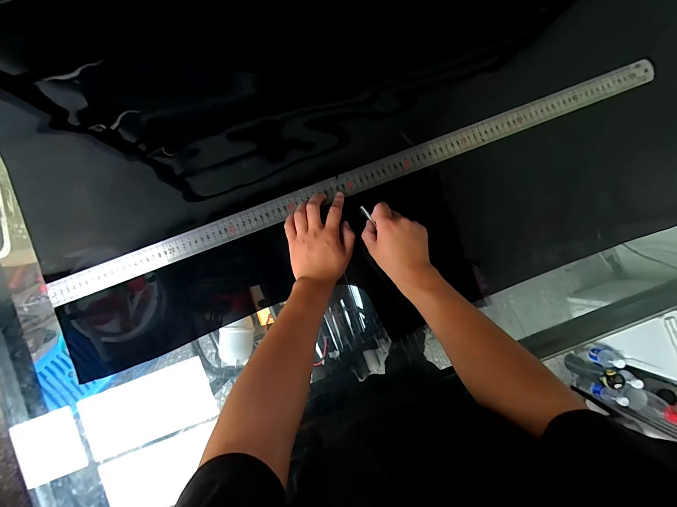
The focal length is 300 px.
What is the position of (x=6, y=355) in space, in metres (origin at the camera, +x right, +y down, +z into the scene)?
(-0.502, 0.155, 0.455)

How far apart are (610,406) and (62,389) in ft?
6.349

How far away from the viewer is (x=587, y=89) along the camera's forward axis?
50.1 centimetres

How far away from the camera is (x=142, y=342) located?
961mm

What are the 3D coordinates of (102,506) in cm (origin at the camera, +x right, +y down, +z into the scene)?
(-36.3, 39.1, 46.3)

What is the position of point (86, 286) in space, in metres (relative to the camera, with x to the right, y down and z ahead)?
(-0.389, 0.051, 0.464)

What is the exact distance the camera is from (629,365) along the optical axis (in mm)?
1115

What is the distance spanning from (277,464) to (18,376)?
1.551 ft

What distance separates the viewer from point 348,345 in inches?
41.87

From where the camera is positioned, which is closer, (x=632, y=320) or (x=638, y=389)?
(x=632, y=320)

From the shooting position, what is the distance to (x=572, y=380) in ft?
4.204

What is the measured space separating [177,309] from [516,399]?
0.979 metres

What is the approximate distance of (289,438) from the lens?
0.935 feet

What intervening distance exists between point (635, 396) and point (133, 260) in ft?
5.287

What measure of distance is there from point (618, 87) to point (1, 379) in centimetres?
107.8

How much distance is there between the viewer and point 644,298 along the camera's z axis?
0.482 m

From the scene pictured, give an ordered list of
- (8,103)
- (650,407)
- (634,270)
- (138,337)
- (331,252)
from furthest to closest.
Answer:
(634,270) > (650,407) > (138,337) > (8,103) > (331,252)

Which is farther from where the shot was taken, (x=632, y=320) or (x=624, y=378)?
(x=624, y=378)

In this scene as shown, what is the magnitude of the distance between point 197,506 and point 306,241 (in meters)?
0.309

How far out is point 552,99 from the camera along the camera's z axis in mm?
498

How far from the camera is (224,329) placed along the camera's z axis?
3.186 ft

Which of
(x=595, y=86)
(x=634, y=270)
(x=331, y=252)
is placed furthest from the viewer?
(x=634, y=270)

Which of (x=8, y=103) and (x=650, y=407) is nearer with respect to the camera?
(x=8, y=103)
